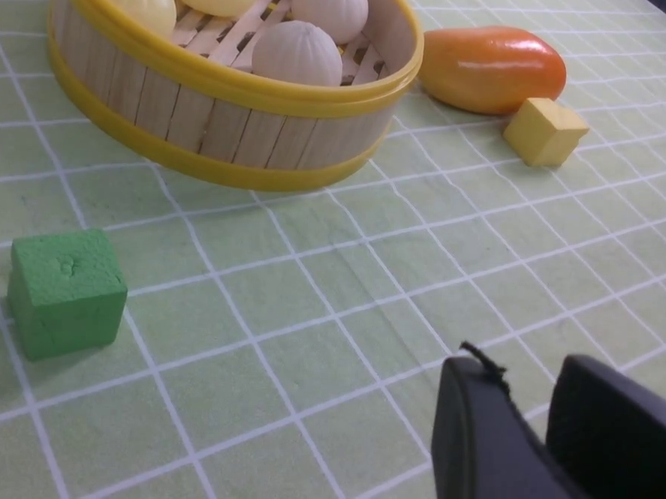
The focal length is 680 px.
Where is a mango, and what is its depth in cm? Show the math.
Location: (492, 66)
Opposite edges: (492, 25), (492, 114)
Apparent size = 114 - 25 = 89 px
True size ≈ 6.5 cm
Distance from the camera = focal length · true size / apparent size = 680 · 6.5 / 89 = 49.7 cm
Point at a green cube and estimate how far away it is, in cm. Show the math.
Location: (65, 282)
Opposite edges: (56, 234), (78, 349)
Apparent size = √((78 - 56)² + (349 - 234)²) = 117 px
True size ≈ 4.5 cm
Distance from the camera = focal length · true size / apparent size = 680 · 4.5 / 117 = 26.2 cm
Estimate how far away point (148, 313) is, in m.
0.291
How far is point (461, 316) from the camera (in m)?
0.352
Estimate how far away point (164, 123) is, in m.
0.345
